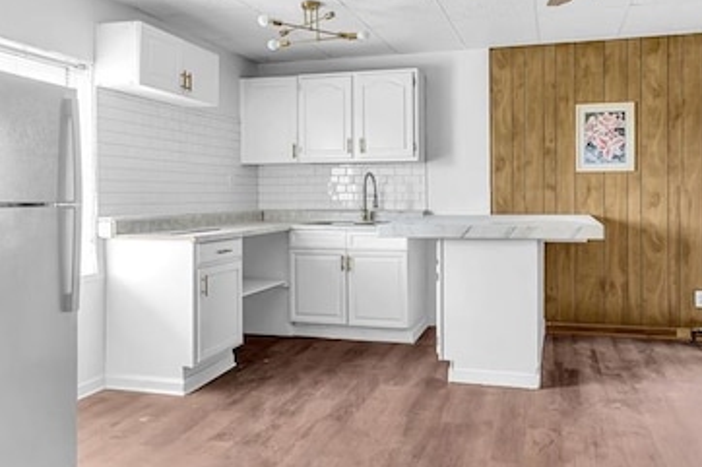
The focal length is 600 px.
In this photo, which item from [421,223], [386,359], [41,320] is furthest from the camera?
[386,359]

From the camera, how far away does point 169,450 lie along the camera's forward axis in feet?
9.47

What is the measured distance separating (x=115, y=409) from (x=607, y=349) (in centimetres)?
328

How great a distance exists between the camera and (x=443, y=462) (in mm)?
2612

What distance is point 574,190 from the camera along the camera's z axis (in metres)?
4.74

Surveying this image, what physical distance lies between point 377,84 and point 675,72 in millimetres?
2387

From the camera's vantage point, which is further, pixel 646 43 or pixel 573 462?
pixel 646 43

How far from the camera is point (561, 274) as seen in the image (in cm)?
480

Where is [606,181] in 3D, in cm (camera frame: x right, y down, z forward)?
(208, -43, 464)

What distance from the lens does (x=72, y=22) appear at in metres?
3.63

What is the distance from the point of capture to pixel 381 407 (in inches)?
131

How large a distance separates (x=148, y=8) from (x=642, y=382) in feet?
13.1

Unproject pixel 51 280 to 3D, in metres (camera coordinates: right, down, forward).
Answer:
(-1.11, 0.17, 2.41)

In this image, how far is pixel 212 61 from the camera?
445 centimetres

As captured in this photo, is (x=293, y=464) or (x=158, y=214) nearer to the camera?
(x=293, y=464)

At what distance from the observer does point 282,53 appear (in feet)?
17.3

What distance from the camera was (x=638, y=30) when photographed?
4.27 m

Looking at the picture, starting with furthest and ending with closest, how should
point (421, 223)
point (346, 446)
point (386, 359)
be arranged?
point (386, 359), point (421, 223), point (346, 446)

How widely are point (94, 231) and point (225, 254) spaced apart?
771 millimetres

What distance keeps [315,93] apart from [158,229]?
174cm

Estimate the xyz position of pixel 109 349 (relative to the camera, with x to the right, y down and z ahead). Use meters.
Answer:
(-1.44, 0.69, 3.86)

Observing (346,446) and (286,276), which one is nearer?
(346,446)

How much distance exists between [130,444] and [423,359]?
6.51 ft
